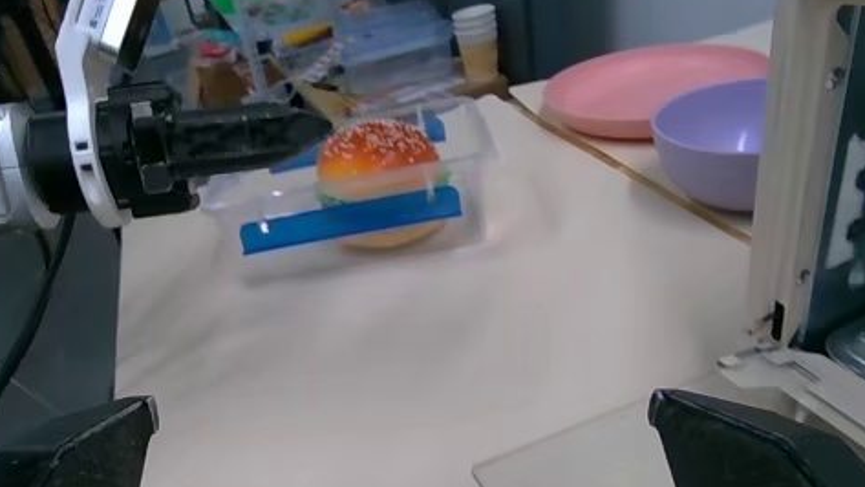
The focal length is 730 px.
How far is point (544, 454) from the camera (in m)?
0.321
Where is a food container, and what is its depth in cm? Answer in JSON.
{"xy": [282, 227], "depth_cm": 47.7}
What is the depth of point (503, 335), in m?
0.401
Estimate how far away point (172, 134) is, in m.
0.330
